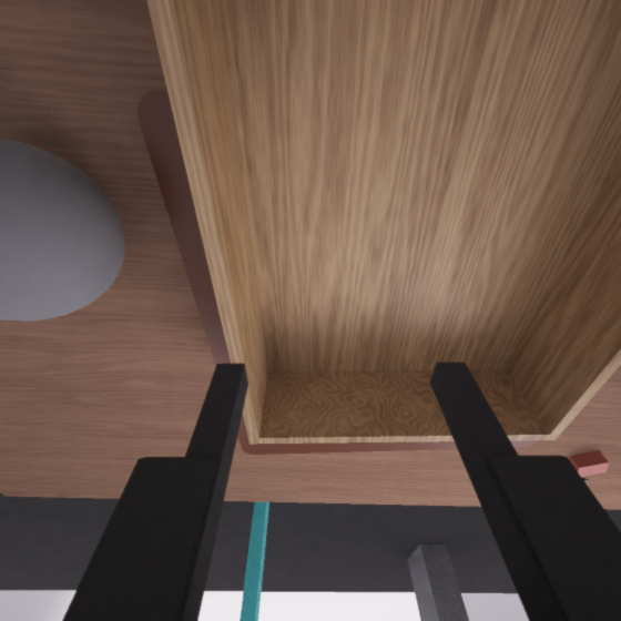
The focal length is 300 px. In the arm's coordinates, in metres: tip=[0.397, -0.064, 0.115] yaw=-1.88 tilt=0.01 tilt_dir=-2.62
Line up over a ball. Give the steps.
Ball: at (52, 235)
Going straight down, the gripper lands at: (327, 262)
Error right in the picture ≈ -0.104 m
Error up in the picture ≈ 0.039 m
Picture right, in the arm's axes = (cos(yaw), sin(yaw)) = (cos(-1.88), sin(-1.88)) = (-0.304, -0.953)
Picture up, in the arm's axes = (-sin(yaw), cos(yaw)) = (0.953, -0.304)
Move = error right × picture right + error up × picture up = -0.104 × (-0.304, -0.953) + 0.039 × (0.953, -0.304) = (0.069, 0.087) m
Goal = tip + move = (0.397, -0.064) + (0.069, 0.087) = (0.466, 0.023) m
Distance to move = √(0.069² + 0.087²) = 0.111 m
Already lined up (within 0.02 m)? 0.111 ≥ 0.02, so no
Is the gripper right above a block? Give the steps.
Block: at (590, 462)
Going straight down, the gripper lands at: (327, 262)
Error right in the picture ≈ 0.274 m
Error up in the picture ≈ -0.226 m
Picture right, in the arm's axes = (cos(yaw), sin(yaw)) = (cos(-1.88), sin(-1.88)) = (-0.304, -0.953)
Picture up, in the arm's axes = (-sin(yaw), cos(yaw)) = (0.953, -0.304)
Move = error right × picture right + error up × picture up = 0.274 × (-0.304, -0.953) + (-0.226) × (0.953, -0.304) = (-0.299, -0.192) m
Goal = tip + move = (0.397, -0.064) + (-0.299, -0.192) = (0.098, -0.256) m
Distance to move = √((-0.299)² + (-0.192)²) = 0.355 m
Lined up (within 0.02 m)? 0.355 ≥ 0.02, so no
